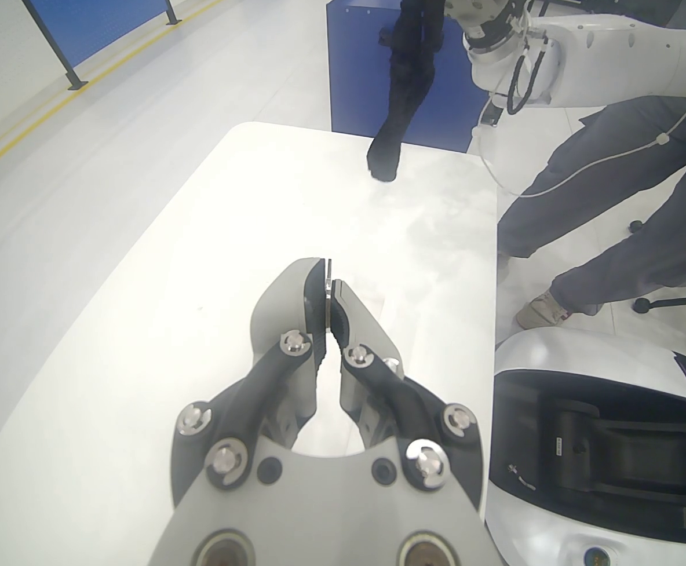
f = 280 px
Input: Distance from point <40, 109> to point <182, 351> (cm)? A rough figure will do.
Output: Approximately 323 cm.
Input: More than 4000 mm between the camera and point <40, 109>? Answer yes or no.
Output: No.
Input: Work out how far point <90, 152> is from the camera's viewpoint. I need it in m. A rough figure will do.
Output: Roughly 1.67 m.
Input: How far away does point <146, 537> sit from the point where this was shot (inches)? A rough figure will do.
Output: Somewhere near 10 in.
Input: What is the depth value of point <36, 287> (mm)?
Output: Looks like 1168 mm.
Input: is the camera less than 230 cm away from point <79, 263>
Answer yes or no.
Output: Yes.
